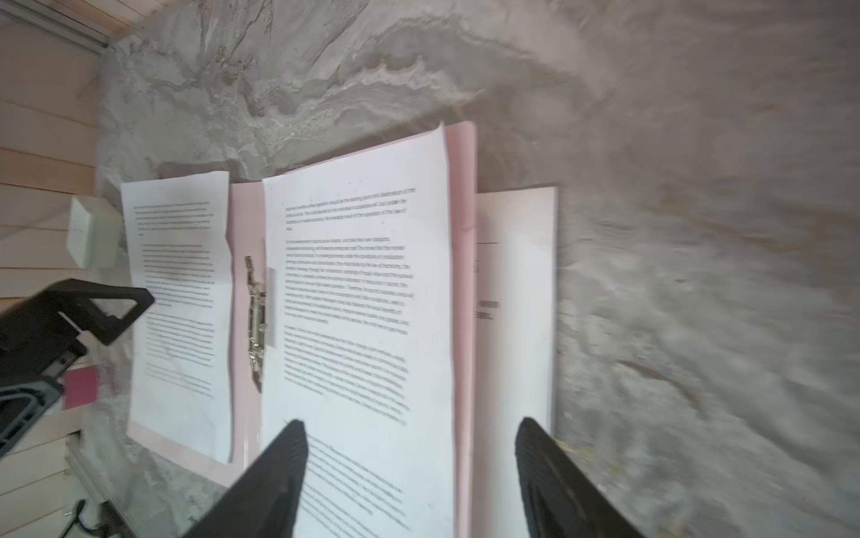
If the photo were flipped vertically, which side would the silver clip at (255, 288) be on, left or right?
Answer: left
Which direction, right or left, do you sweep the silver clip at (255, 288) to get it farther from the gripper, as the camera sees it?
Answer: left
